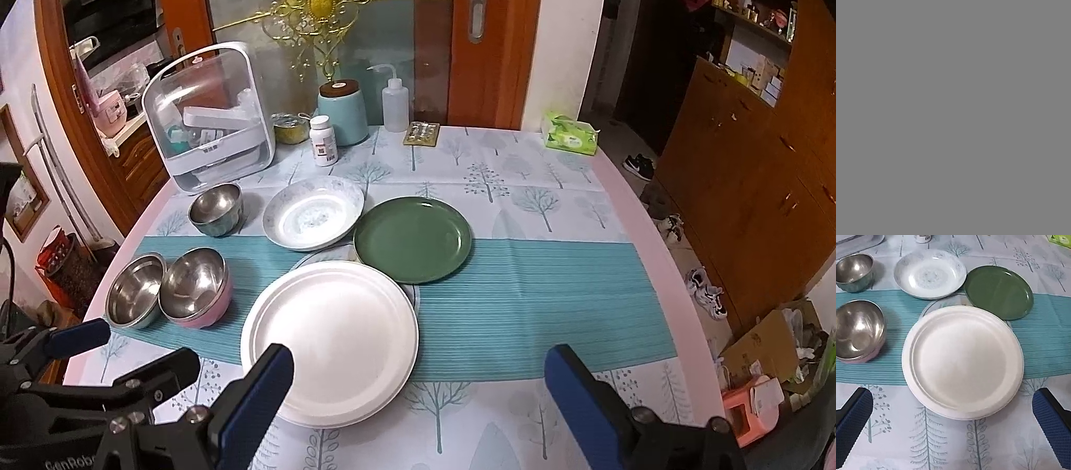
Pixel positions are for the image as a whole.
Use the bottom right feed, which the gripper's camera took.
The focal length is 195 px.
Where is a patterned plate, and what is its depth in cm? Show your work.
Pixel: (934, 307)
Edges: (924, 308), (967, 298)
Size in pixels = sqrt((967 - 924)^2 + (308 - 298)^2) = 44 px
Real size ≈ 10.4 cm
Distance from the camera = focal length * real size / size in pixels = 195 * 10.4 / 44 = 46.1 cm
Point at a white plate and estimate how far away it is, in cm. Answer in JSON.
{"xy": [963, 363], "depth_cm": 36.8}
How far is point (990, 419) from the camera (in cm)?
31.7
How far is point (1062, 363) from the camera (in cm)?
38.5
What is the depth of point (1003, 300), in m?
0.45
